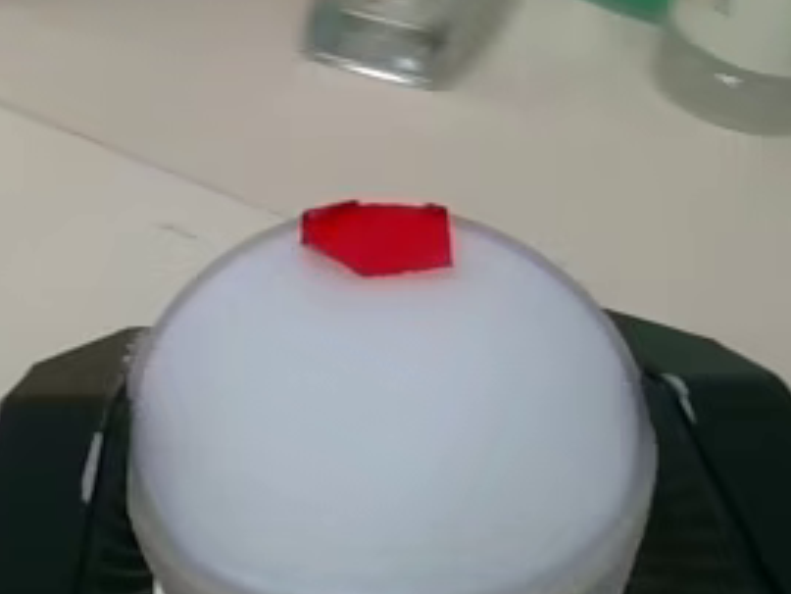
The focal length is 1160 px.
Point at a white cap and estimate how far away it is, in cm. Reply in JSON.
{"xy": [398, 469], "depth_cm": 7.0}
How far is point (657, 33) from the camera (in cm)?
41.8
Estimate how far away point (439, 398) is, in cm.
7.3
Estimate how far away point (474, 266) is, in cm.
8.3
